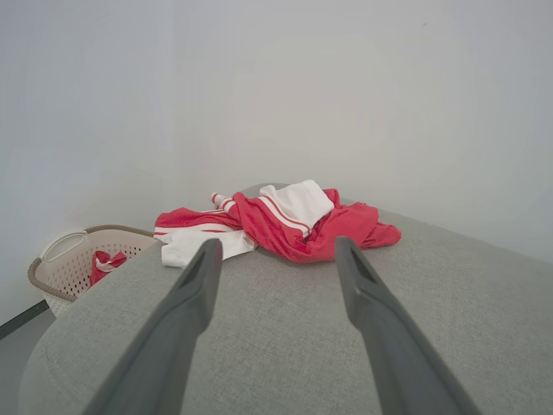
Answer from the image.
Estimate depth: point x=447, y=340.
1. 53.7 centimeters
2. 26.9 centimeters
2. 26.9 centimeters
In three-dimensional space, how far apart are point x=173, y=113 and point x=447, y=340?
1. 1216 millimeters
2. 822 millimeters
2. 822 millimeters
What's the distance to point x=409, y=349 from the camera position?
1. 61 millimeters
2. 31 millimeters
1. 61 millimeters
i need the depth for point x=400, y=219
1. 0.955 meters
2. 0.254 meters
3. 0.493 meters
3. 0.493 meters
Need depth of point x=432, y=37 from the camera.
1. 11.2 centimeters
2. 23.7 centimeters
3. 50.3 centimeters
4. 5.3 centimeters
3. 50.3 centimeters
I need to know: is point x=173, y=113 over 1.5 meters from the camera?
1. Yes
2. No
2. No
